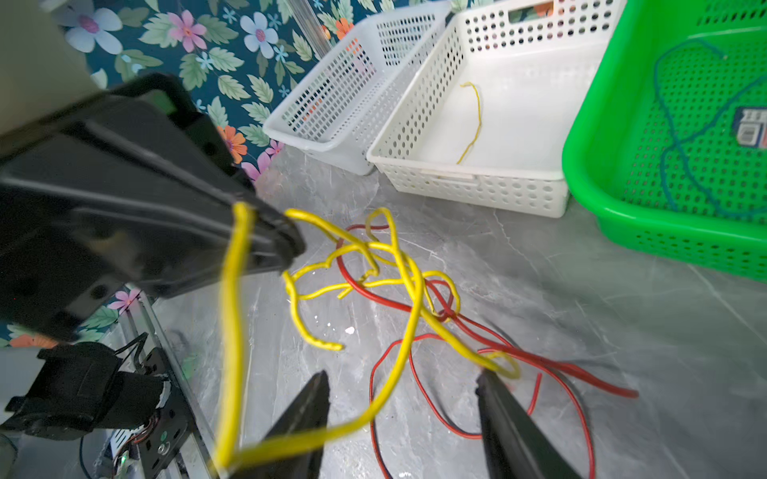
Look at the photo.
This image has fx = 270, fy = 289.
I need to point straight at the green basket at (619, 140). How much left/right, how much up/down? Answer in metres. Just the number. Use signs: + is right and down. -> (0.227, -0.044)
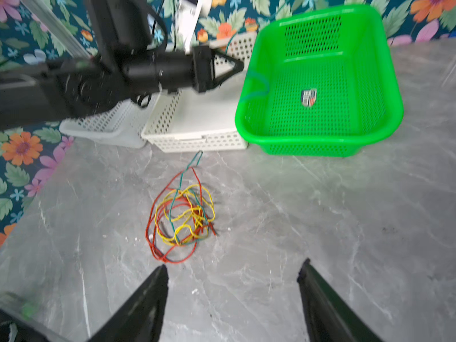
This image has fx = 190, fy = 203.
I need to point straight at the small label. How much left/right, how much up/down? Answer in metres. Just the number. Count right and down as positive. -> (0.181, -0.029)
